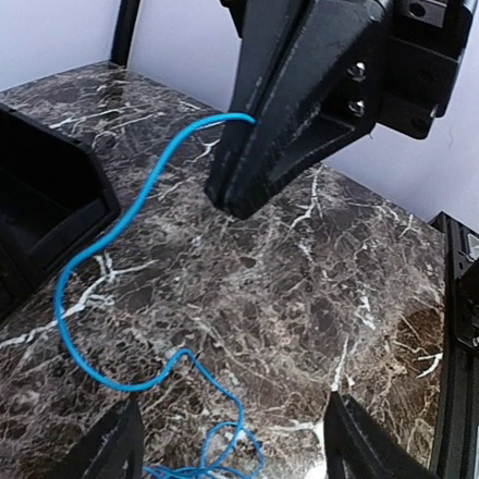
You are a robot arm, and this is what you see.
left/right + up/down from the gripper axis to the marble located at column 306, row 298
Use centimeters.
7.5 to the right; 12.9 down
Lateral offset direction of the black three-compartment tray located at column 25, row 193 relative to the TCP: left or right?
left
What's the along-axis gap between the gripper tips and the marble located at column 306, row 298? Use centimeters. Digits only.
23.3
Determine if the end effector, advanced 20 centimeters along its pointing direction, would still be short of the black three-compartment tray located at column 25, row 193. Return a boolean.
True
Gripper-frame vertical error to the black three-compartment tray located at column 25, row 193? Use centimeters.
3.0 down
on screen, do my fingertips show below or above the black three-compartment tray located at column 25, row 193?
Below
